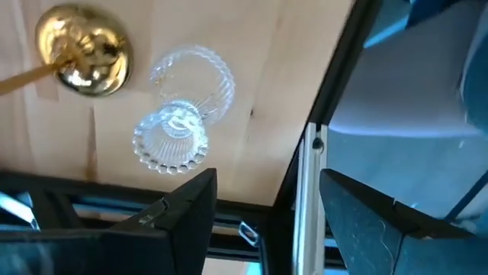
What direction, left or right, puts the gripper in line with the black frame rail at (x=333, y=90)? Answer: Right
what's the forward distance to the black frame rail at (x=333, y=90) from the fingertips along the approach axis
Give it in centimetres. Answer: 12.1 centimetres
